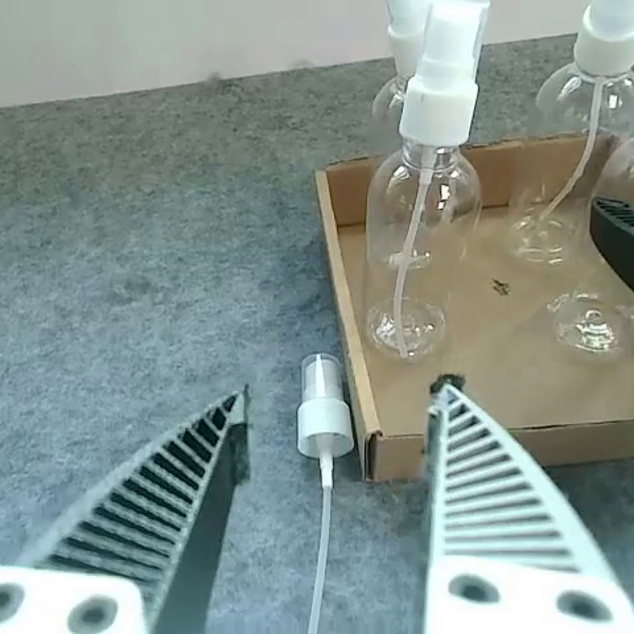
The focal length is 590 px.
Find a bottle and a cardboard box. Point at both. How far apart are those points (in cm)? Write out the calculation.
Bottle: pixel (425, 201), depth ~ 21.4 cm
Cardboard box: pixel (575, 408), depth ~ 24.8 cm
Difference in the image plane ~ 10.7 cm
Depth difference = 24.8 - 21.4 = 3.4 cm
Distance = sqrt(difference in the image plane**2 + depth difference**2) = sqrt(10.7**2 + 3.4**2) = 11.2 cm
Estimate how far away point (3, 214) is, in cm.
37.2
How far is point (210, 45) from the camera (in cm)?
42.6
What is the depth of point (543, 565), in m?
0.08
